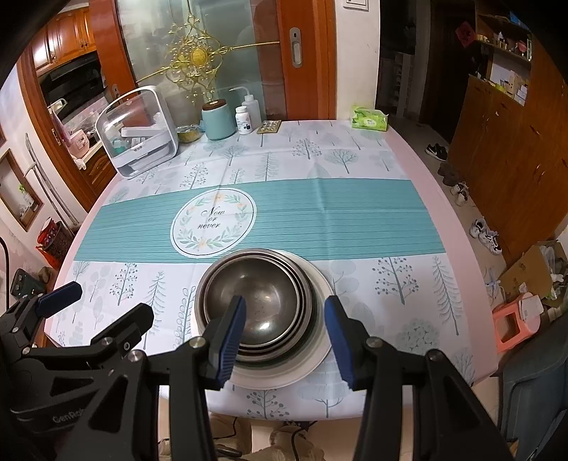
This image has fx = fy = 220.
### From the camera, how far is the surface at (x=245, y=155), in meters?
0.598m

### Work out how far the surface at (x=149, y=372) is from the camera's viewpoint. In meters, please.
0.066m

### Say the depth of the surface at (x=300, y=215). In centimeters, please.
43.7cm

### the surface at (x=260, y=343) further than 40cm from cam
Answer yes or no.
no

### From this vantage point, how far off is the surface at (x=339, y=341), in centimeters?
9.6cm

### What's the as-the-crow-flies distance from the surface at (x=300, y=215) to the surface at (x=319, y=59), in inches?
22.9in

